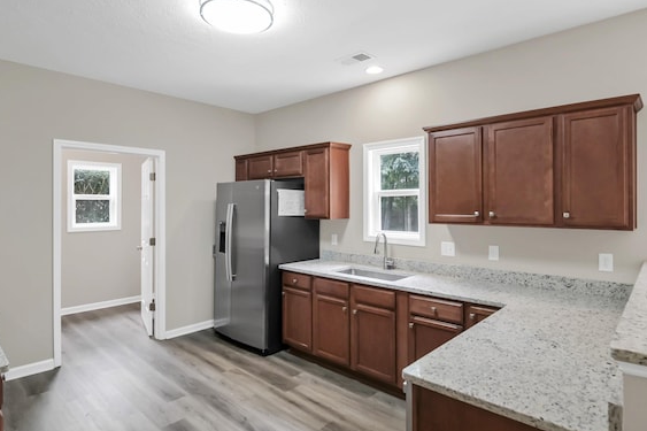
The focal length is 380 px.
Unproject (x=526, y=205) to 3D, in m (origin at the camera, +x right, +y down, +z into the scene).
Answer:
(1.39, -0.07, 2.59)

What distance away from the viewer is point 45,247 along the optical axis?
3.49 metres

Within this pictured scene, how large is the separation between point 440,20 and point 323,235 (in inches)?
98.9

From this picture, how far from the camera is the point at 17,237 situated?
10.9 ft

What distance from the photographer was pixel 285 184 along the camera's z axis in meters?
4.05

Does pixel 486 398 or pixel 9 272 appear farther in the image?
pixel 9 272

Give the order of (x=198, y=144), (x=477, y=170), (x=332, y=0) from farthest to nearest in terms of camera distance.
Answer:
(x=198, y=144)
(x=477, y=170)
(x=332, y=0)

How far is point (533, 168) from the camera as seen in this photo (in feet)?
8.37

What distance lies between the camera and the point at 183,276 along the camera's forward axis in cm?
452

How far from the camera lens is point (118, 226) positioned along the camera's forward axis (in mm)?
5704

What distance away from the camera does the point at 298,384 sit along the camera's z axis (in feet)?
10.6

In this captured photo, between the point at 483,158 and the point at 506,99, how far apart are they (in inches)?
23.6

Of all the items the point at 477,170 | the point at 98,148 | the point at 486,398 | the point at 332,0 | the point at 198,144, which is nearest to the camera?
the point at 486,398

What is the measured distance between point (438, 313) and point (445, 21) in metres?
2.04

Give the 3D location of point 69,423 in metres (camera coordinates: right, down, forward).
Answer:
(-1.76, 1.44, 2.66)

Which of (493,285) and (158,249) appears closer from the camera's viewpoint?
(493,285)

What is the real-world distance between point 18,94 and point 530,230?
4427 mm

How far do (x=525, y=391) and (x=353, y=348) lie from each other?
7.11 ft

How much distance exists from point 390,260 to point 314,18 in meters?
2.23

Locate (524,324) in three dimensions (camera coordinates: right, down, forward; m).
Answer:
(1.02, 0.55, 1.95)

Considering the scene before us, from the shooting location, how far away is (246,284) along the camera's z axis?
4.05 meters

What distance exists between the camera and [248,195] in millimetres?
4022

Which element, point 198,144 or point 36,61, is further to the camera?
point 198,144
